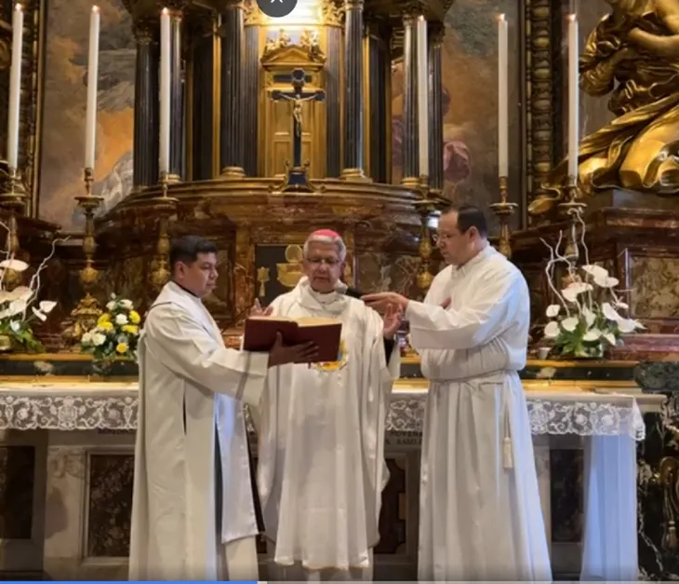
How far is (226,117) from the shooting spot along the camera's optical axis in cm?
747

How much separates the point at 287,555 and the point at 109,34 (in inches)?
272

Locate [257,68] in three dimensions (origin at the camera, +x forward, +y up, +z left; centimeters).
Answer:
(762, 174, 64)

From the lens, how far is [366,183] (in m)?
7.14

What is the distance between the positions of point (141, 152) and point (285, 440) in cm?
421

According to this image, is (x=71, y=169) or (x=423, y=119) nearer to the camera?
(x=423, y=119)

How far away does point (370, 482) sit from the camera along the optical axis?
4.50 meters

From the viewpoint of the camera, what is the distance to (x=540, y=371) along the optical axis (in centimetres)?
539

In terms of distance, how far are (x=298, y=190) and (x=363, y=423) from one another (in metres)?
2.51

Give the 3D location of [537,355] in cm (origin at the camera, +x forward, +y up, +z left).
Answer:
(591, -38, -120)

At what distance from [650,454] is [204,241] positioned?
8.97 ft

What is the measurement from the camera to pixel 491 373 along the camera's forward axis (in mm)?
4418

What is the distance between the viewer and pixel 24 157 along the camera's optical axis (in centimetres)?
927

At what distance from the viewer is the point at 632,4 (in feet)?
22.1

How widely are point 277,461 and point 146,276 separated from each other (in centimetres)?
314

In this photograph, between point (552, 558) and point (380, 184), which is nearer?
point (552, 558)

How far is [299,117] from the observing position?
648 centimetres

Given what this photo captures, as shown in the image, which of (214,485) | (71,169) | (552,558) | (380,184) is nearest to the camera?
(214,485)

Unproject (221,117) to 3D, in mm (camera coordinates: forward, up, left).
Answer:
(7617, 1359, 919)

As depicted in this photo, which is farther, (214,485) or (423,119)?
(423,119)

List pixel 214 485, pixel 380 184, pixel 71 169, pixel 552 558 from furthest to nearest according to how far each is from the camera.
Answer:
pixel 71 169 > pixel 380 184 > pixel 552 558 > pixel 214 485

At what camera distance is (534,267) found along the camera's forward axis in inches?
298

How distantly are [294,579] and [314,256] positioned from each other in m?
1.50
